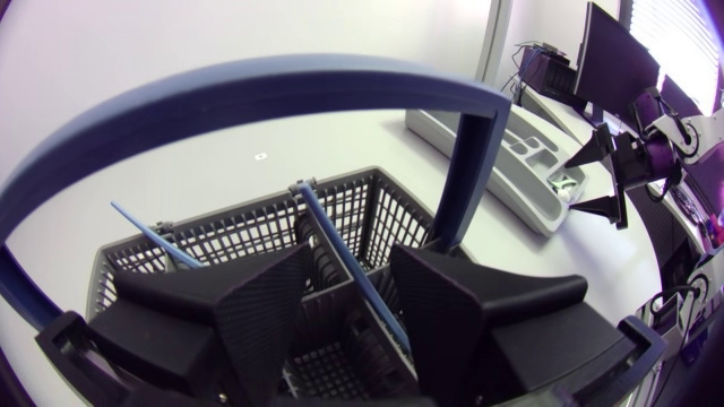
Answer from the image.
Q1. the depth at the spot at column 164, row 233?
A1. 13 cm

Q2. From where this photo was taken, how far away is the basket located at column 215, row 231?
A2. 15 cm

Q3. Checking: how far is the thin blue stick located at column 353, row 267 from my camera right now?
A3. 11 cm

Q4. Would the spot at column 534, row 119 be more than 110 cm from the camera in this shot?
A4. no

